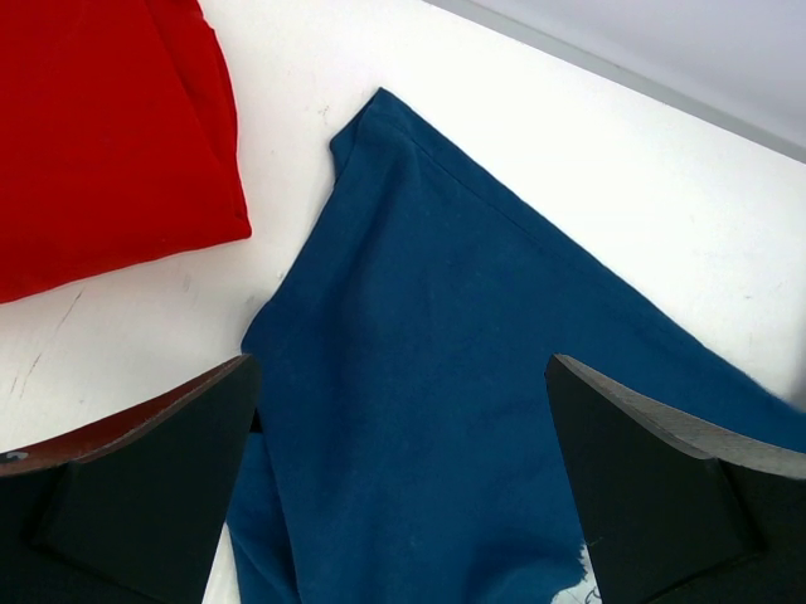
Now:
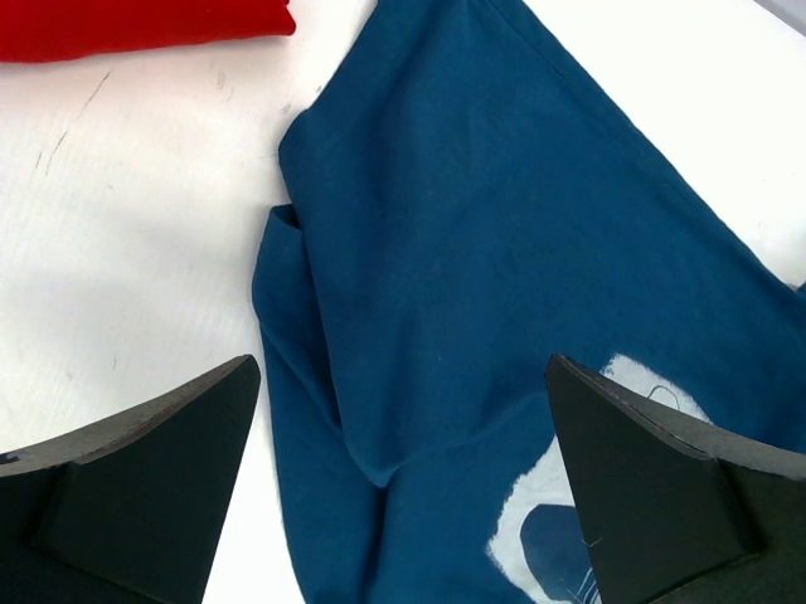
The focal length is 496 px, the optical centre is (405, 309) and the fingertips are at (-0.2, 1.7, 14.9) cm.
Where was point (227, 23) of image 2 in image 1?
[185, 241]
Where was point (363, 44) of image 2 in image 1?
[321, 229]
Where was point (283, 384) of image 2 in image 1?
[254, 586]
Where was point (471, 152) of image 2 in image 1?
[433, 323]
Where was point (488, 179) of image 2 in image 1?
[452, 347]
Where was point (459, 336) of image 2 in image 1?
[433, 515]
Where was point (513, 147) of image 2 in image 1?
[477, 309]
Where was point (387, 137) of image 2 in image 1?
[346, 324]
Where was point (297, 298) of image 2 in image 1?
[264, 498]
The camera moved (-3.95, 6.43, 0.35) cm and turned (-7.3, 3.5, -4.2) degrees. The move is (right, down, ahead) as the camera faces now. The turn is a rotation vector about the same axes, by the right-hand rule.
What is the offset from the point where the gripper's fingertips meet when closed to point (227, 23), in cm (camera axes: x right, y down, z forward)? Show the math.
Match in image 1: (185, 241)
Lens distortion: small
With the camera's turn undone = (185, 241) rotated by (7.3, -3.5, 4.2) degrees = (149, 154)
Disparity in y = 154 - 23 = 131 px
Pixels from centre = 154 - 309 = -155 px
Depth = (focal length × move down - pixels from centre × move ahead) / disparity = (496 × 6.43 - (-155) × 0.35) / 131 = (3189.28 - (-54.25)) / 131 = 3243.53 / 131 = 24.8 cm
Right of the camera ≈ -9.0 cm
Down from the camera ≈ -14.6 cm
Offset = (right, down, depth) - fingertips = (-9.0, -14.6, 24.8) - (-0.2, 1.7, 14.9) = (-8.8, -16.3, 9.9) cm
Between the fingers? no
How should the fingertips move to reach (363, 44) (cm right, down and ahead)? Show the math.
Match in image 1: (321, 229)
Lens distortion: small
With the camera's turn undone = (321, 229) rotated by (7.3, -3.5, 4.2) degrees = (295, 154)
Disparity in y = 154 - 44 = 110 px
Pixels from centre = 154 - 309 = -155 px
Depth = (focal length × move down - pixels from centre × move ahead) / disparity = (496 × 6.43 - (-155) × 0.35) / 110 = (3189.28 - (-54.25)) / 110 = 3243.53 / 110 = 29.5 cm
Right of the camera ≈ -2.5 cm
Down from the camera ≈ -16.0 cm
Offset = (right, down, depth) - fingertips = (-2.5, -16.0, 29.5) - (-0.2, 1.7, 14.9) = (-2.3, -17.7, 14.6) cm
Between the fingers? no
